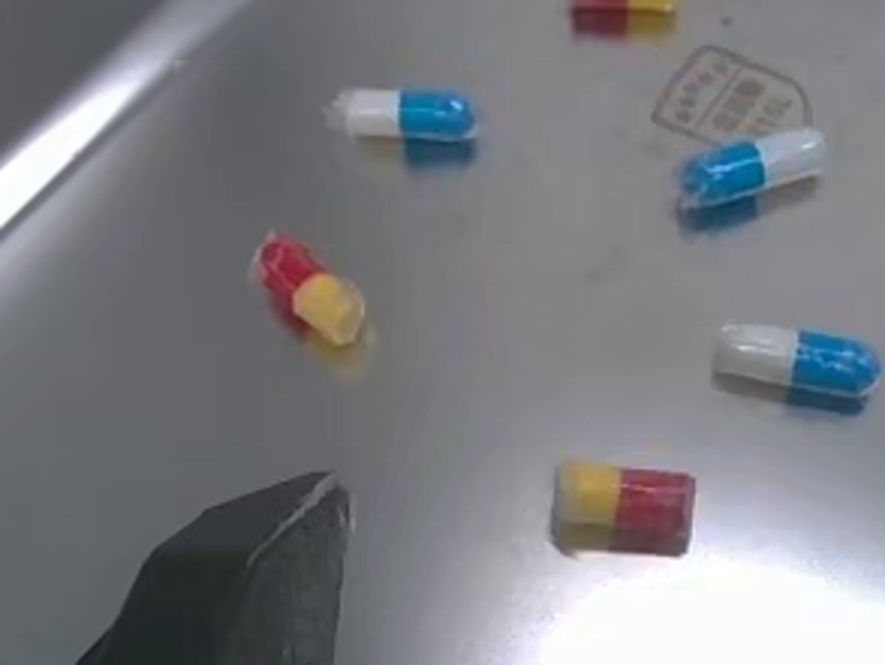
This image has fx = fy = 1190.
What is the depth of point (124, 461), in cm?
14.9
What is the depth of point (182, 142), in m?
0.180
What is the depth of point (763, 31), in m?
0.192
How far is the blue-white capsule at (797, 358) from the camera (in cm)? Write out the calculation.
Physical size ~ 2.0 cm
Edge pixels: (719, 346), (876, 372)
Size in the image = sqrt((876 - 719)**2 + (372 - 346)**2) = 159 px
Distance from the camera = focal length * physical size / size in the image = 1190 * 2.0 / 159 = 15.0 cm
